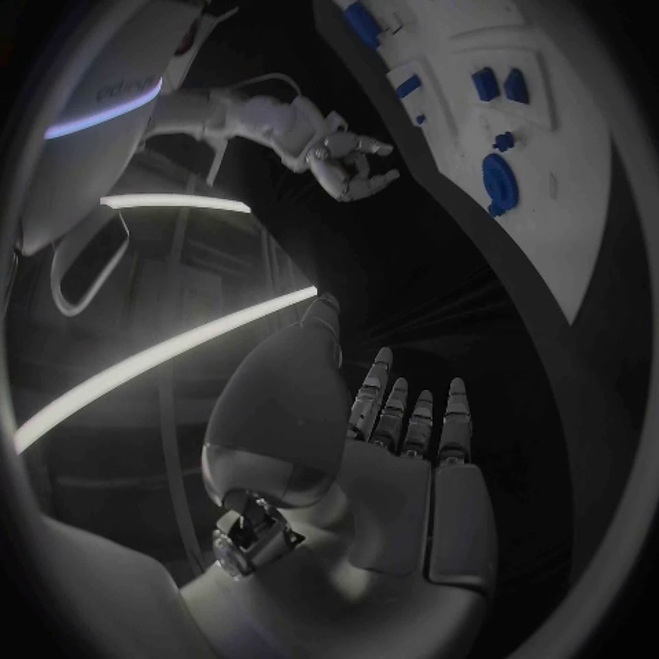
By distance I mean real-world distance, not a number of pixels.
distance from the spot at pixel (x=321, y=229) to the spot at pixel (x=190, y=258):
2.32 meters
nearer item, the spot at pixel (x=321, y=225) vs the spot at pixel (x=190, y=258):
the spot at pixel (x=321, y=225)
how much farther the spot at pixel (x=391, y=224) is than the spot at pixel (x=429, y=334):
0.24 meters
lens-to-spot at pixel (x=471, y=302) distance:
0.87 meters
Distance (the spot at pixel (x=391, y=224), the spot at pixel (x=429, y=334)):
0.74 meters
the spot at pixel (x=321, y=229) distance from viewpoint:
1.54 meters
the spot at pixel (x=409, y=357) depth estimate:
1.13 meters
